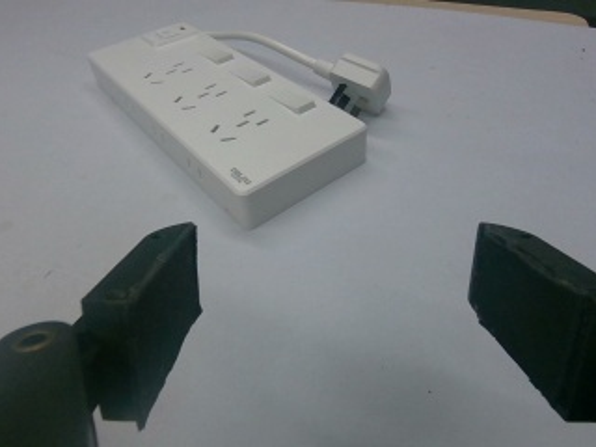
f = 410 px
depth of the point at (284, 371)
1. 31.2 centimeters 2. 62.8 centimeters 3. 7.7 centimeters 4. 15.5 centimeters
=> 4. 15.5 centimeters
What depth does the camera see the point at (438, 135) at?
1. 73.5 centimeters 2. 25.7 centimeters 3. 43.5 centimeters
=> 2. 25.7 centimeters
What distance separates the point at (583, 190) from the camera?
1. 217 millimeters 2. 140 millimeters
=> 1. 217 millimeters
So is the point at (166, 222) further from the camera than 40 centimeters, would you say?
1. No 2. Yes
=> 1. No
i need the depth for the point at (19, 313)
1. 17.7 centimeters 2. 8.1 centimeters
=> 1. 17.7 centimeters
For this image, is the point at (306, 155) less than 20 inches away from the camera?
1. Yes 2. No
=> 1. Yes
